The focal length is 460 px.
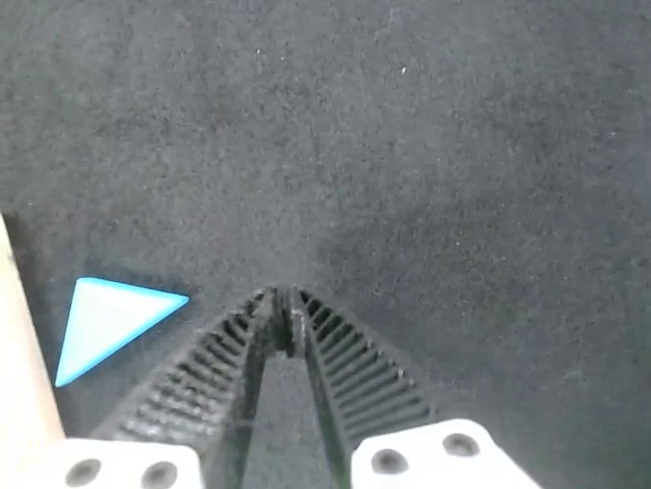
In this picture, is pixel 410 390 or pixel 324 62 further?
pixel 324 62

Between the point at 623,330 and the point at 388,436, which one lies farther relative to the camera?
the point at 623,330

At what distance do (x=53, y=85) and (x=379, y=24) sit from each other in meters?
0.109

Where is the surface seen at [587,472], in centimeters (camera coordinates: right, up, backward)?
(7.8, -7.0, -14.2)

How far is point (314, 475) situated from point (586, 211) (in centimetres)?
11.9

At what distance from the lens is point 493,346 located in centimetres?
14.4

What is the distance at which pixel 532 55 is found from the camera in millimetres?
146

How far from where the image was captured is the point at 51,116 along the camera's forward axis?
0.499ft

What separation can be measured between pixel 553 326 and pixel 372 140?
3.21 inches

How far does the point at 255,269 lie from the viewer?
0.485ft

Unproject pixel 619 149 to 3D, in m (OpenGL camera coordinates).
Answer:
(0.089, 0.030, -0.144)

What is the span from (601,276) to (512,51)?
0.076m

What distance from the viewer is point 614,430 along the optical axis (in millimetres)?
142

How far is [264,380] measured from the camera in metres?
0.146

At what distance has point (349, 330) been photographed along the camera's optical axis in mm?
110

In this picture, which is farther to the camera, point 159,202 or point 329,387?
point 159,202

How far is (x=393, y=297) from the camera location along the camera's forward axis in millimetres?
146

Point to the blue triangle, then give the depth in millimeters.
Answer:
(106, 316), 141 millimeters
